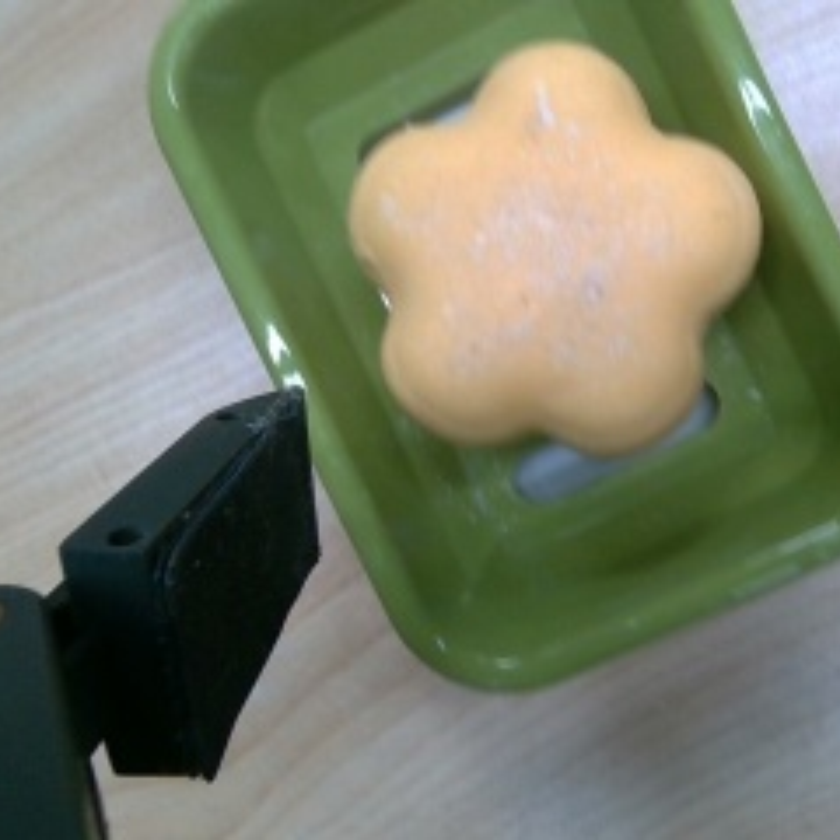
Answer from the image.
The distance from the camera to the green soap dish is 14 centimeters.
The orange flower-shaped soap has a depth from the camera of 11 centimeters.
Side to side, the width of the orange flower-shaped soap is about 6 centimeters.
